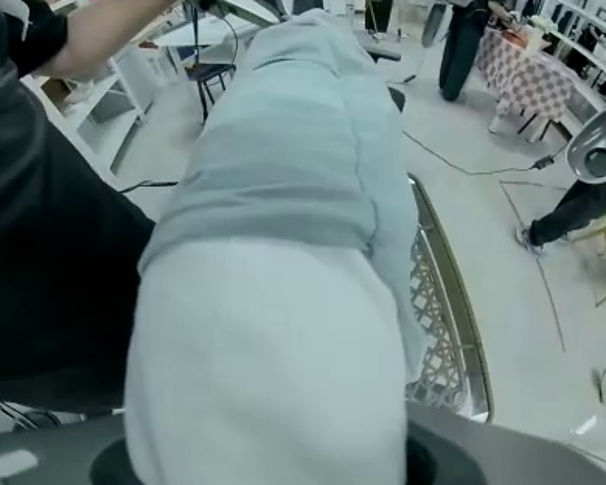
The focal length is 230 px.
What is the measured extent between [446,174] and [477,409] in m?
1.625

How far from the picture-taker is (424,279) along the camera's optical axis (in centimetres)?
49.0

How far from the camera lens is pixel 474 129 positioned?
1864 mm

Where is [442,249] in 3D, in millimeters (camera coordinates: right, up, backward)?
(329, -9, -521)

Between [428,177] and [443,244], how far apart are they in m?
1.249

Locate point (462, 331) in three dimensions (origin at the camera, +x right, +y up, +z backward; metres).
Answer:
(0.339, -0.176, -0.423)

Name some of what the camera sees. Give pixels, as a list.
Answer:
- pillow (255, 409)

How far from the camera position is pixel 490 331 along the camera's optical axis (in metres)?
1.020

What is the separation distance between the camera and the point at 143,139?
201.5cm

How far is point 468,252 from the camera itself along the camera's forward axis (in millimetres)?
1261

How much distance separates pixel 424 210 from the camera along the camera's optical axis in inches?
22.65

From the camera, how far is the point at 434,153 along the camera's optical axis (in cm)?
168.8

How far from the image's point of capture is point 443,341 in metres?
0.419
